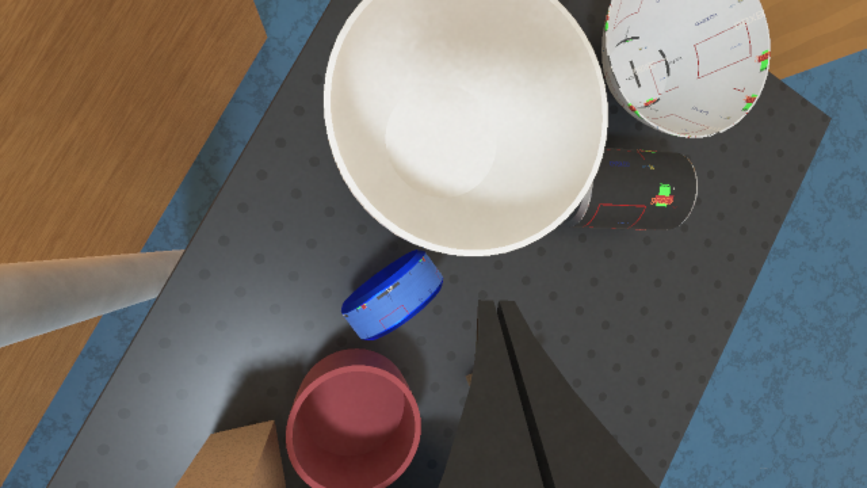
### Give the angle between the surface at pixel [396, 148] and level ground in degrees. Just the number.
0

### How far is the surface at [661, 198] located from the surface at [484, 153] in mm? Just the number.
162

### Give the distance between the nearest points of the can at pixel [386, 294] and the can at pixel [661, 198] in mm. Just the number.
125

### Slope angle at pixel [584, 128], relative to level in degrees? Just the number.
85

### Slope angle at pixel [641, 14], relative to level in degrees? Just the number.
54

